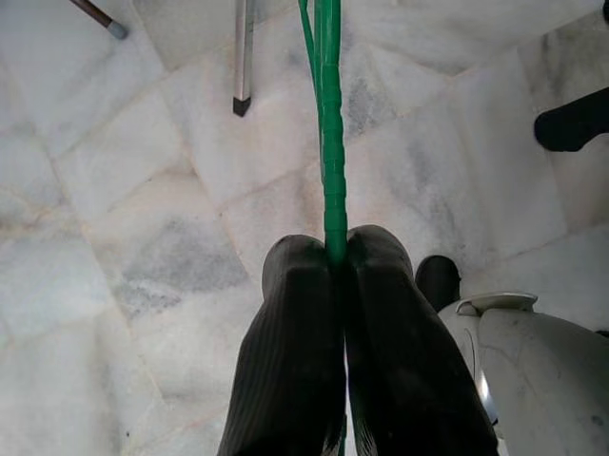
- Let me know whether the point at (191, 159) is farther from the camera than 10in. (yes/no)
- yes
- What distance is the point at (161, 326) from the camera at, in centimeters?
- 69.1cm
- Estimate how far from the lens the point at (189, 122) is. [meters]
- 0.687m
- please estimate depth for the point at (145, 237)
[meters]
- 0.699m
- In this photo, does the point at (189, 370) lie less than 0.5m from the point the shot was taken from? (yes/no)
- no
